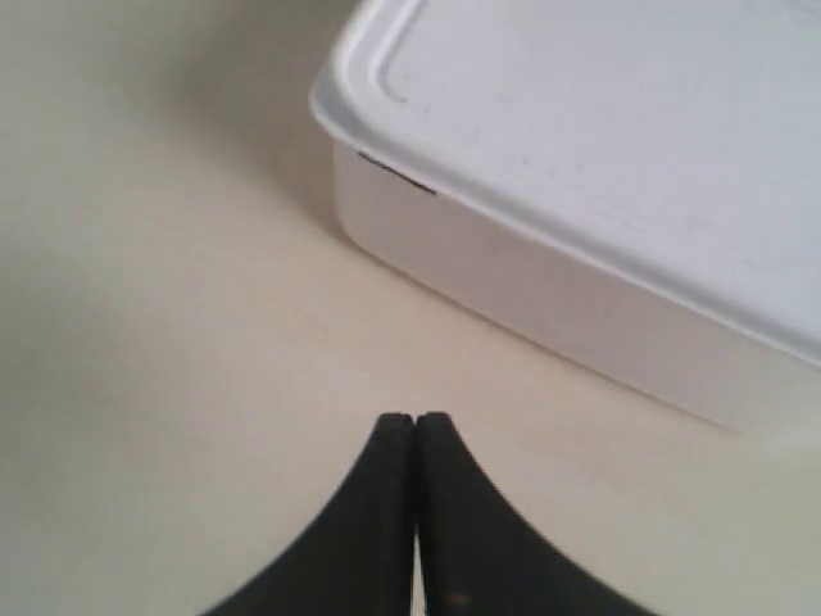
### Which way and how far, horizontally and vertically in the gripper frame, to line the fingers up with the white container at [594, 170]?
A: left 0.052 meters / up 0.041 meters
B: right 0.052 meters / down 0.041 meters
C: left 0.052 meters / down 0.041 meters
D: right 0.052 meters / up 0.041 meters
D

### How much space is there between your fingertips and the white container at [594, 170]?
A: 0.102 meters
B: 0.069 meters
A

